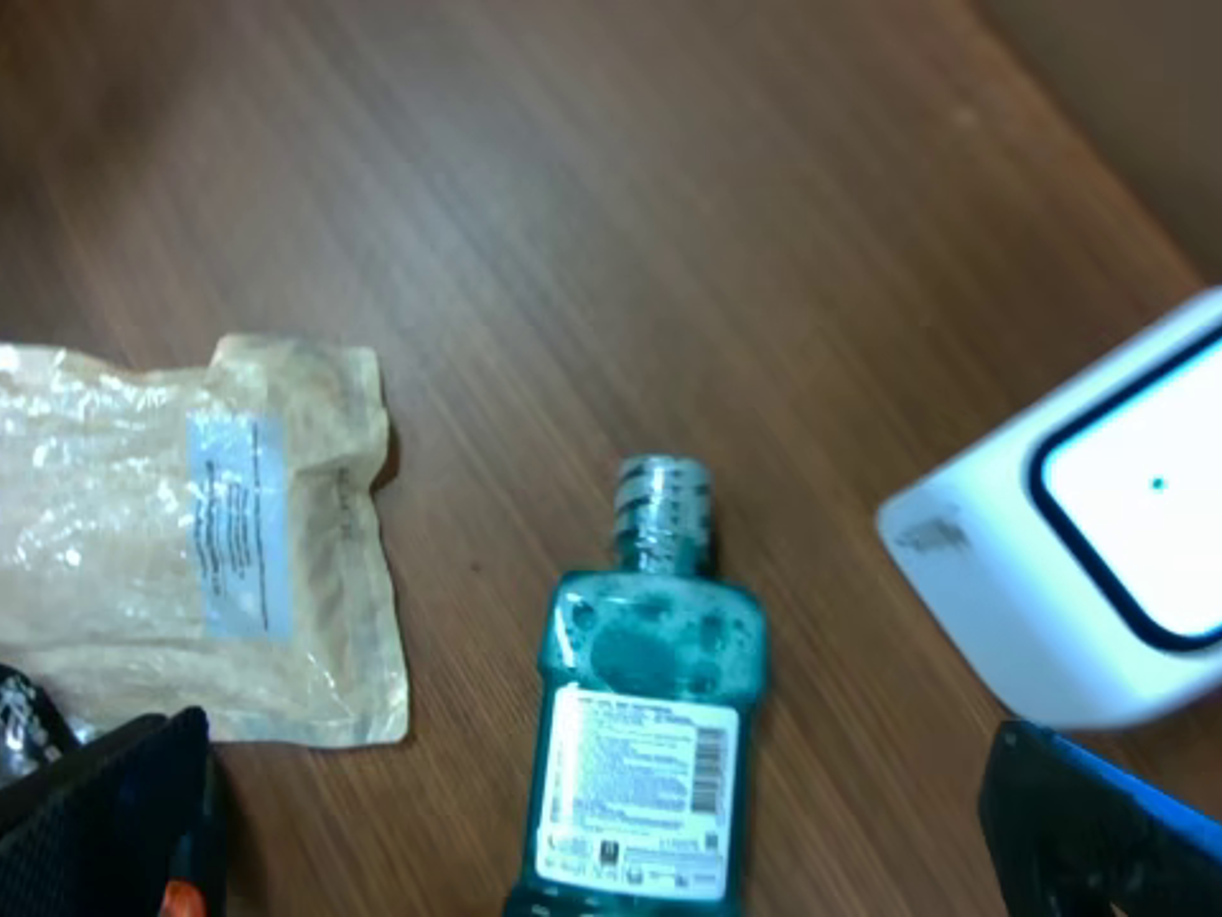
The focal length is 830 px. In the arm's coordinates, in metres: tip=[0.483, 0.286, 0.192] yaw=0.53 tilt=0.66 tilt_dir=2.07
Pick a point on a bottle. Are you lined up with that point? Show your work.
Bottle: at (653, 661)
Where the gripper would land if it went straight down: (575, 693)
Error right in the picture ≈ 0.023 m
Error up in the picture ≈ 0.010 m
Picture right, in the arm's axes = (cos(yaw), sin(yaw)) = (cos(0.53), sin(0.53)) = (0.863, 0.506)
Picture up, in the arm's axes = (-sin(yaw), cos(yaw)) = (-0.506, 0.863)
Move = error right · picture right + error up · picture up = 0.023 · (0.863, 0.506) + 0.010 · (-0.506, 0.863) = (0.015, 0.020) m
New position = tip + move = (0.483, 0.286) + (0.015, 0.020) = (0.498, 0.306) m
Distance to move = √(0.015² + 0.020²) = 0.025 m
Lined up (within 0.02 m)? 0.025 ≥ 0.02, so no
